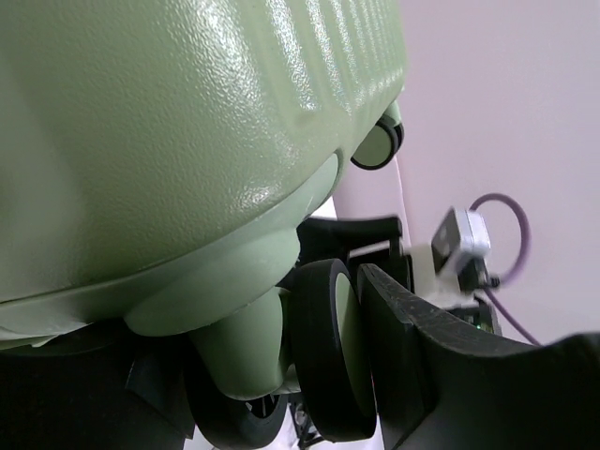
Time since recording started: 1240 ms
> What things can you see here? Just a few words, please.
Green suitcase, wheels, black gripper, purple cable, pale wall
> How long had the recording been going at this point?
The recording had been going for 1240 ms.
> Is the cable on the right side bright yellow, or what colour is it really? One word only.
Purple
> Which lies at a shorter distance from the camera: the surface at x=532, y=272 or the black-and-green wheel located at x=332, y=356?
the black-and-green wheel located at x=332, y=356
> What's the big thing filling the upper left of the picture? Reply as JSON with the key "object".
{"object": "suitcase"}
> For my depth test, please say which of the surface at x=500, y=76 and the surface at x=452, y=215 is the farther object.
the surface at x=500, y=76
> At what distance from the camera does the surface at x=547, y=213 appear (centimeters)? Roughly is fine.
69 cm
